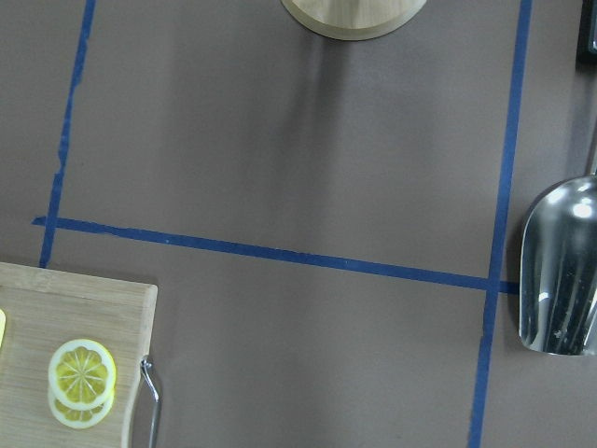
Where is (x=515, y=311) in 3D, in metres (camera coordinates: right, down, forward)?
(0.184, 0.076, 0.368)

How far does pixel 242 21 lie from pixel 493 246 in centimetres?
30.4

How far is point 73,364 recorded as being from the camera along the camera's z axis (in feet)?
1.208

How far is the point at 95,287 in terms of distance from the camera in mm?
380

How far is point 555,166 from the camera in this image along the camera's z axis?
1.222 ft

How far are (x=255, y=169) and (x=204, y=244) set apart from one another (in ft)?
0.268

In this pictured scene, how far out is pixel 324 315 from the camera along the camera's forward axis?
0.379 meters

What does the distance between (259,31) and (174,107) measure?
0.106 m

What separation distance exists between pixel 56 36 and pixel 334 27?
267 millimetres

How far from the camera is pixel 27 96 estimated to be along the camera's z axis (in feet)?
1.353

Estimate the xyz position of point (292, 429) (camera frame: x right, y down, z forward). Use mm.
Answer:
(-6, 180, 375)

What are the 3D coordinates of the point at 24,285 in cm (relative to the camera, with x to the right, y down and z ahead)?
(-24.5, 5.6, 38.4)

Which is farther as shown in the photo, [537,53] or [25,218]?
[25,218]

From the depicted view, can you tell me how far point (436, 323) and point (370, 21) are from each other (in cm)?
27.0

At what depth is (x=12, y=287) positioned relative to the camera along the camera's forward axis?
1.262ft

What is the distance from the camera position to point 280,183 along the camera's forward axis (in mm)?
389

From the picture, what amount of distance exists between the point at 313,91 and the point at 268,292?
187mm

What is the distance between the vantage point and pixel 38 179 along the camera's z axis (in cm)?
40.6

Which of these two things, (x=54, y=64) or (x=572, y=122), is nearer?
(x=572, y=122)

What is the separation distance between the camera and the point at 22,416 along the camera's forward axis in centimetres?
37.5
